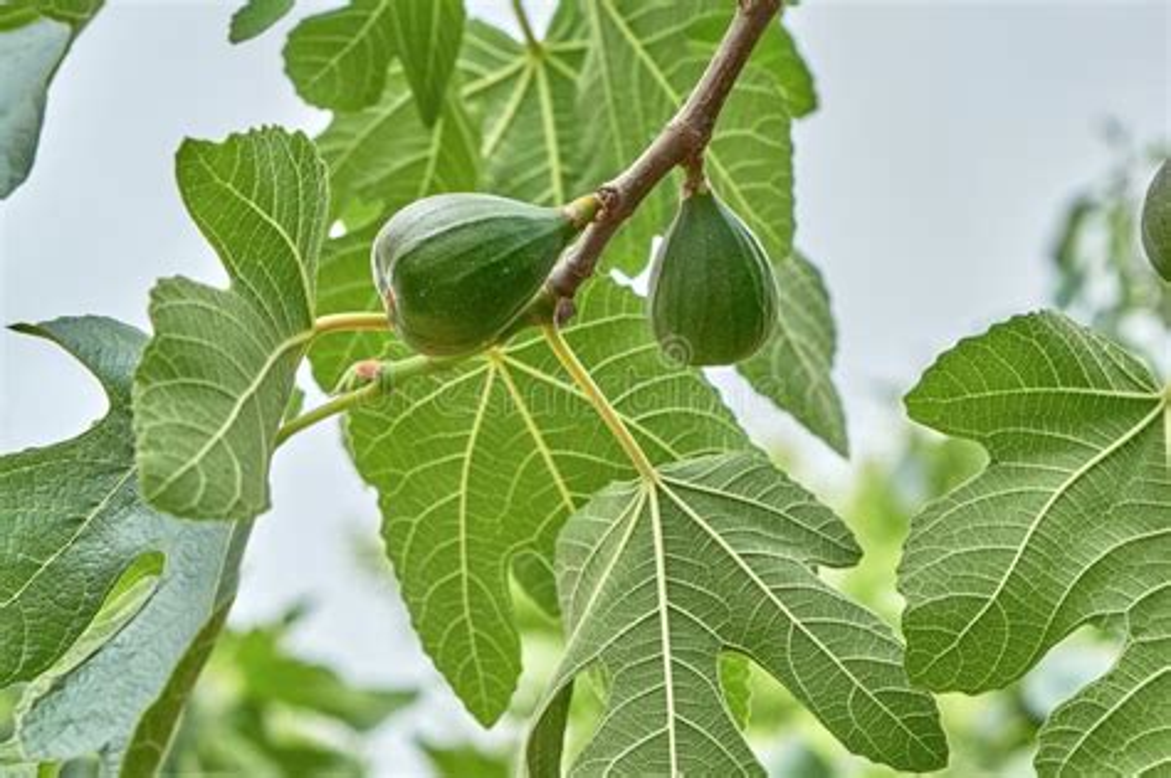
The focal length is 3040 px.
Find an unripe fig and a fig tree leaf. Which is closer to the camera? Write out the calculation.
Unripe fig: pixel (468, 267), depth ≈ 63.5 cm
Fig tree leaf: pixel (517, 475), depth ≈ 75.1 cm
Compare the depths: 63.5 < 75.1
Closer to the camera: unripe fig
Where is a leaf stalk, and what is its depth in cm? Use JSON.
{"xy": [599, 403], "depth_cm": 71.4}
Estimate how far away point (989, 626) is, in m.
0.666
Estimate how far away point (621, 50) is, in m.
0.837
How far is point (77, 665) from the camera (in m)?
0.642
